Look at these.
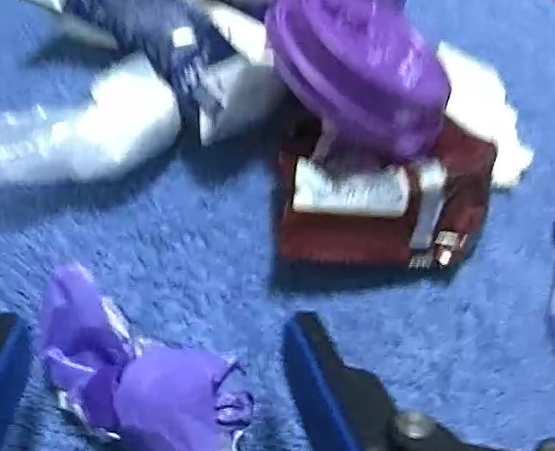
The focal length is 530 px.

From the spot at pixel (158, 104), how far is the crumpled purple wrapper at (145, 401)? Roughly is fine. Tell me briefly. Around 11 cm, point to point.
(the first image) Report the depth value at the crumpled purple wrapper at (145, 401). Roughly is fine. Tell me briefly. It's about 11 cm away.
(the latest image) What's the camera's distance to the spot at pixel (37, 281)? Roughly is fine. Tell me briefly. I'd say 15 cm.
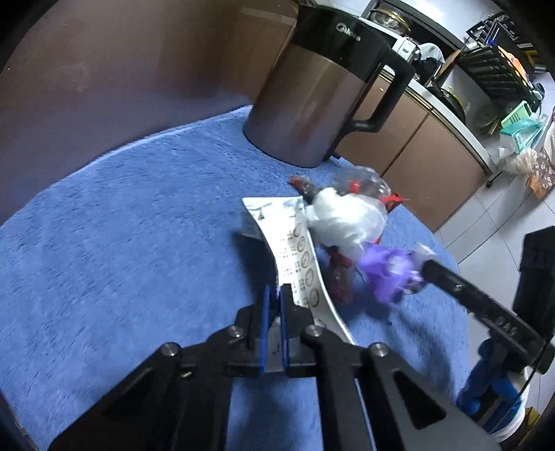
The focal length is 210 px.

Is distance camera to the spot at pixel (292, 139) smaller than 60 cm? Yep
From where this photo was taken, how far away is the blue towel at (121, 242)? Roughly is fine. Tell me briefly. Looks like 13 cm.
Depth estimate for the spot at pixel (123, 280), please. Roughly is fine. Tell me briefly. Maybe 12 cm.
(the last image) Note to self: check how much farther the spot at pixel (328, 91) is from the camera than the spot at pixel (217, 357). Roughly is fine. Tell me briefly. 16 cm farther.
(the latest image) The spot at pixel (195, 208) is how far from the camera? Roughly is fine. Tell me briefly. That's 18 cm.
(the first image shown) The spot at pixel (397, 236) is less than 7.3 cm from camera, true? Nope
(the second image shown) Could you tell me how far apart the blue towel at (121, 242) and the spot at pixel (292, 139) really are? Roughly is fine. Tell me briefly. roughly 24 cm
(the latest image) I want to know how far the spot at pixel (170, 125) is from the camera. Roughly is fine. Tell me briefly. Maybe 25 cm.
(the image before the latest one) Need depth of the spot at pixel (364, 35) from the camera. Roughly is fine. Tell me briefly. Its depth is about 19 cm.
